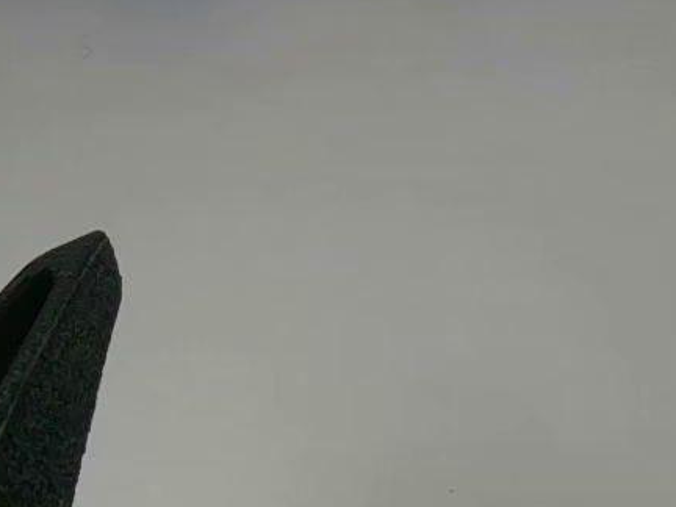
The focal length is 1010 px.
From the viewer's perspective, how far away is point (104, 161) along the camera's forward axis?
1.250ft

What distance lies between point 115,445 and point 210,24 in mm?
234

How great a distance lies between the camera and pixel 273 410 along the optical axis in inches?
10.99

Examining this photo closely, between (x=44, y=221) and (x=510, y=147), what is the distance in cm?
16.3

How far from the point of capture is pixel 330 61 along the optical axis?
41.9 cm

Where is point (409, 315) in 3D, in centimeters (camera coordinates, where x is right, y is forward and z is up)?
(2.2, 30.2, -1.9)

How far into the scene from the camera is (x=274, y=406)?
0.281m

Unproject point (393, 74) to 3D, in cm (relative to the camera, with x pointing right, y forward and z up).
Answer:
(2.3, 40.7, 7.1)

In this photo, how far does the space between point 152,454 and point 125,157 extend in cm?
14.3

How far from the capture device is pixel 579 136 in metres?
0.360

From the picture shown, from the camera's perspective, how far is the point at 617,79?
38.6cm

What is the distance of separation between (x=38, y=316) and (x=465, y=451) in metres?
0.174

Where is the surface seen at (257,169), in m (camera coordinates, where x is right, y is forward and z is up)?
(-0.027, 0.366, 0.029)

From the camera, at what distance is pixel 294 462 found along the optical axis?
0.869ft

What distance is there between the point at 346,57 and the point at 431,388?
18.6 centimetres

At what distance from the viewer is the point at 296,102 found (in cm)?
39.8

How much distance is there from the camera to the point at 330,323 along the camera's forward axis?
0.302 meters

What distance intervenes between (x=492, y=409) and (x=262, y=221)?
4.41 inches
